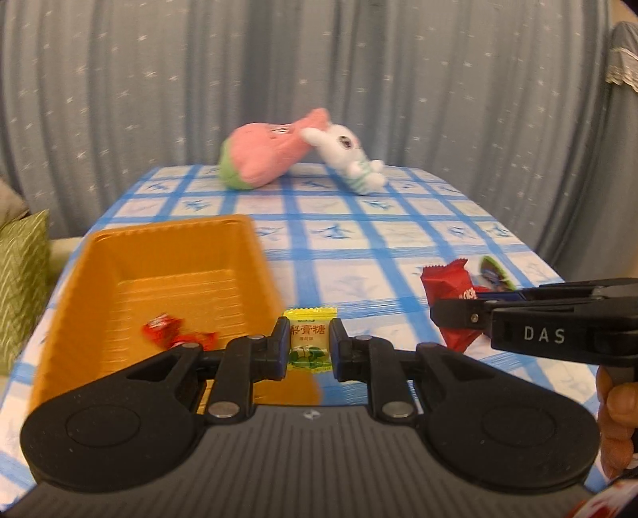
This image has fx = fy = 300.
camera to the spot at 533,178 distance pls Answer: Approximately 0.938m
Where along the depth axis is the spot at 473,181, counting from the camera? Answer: Approximately 0.944m
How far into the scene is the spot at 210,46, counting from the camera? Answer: Approximately 0.598m
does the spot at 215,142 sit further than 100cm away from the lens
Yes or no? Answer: No
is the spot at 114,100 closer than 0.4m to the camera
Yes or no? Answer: No
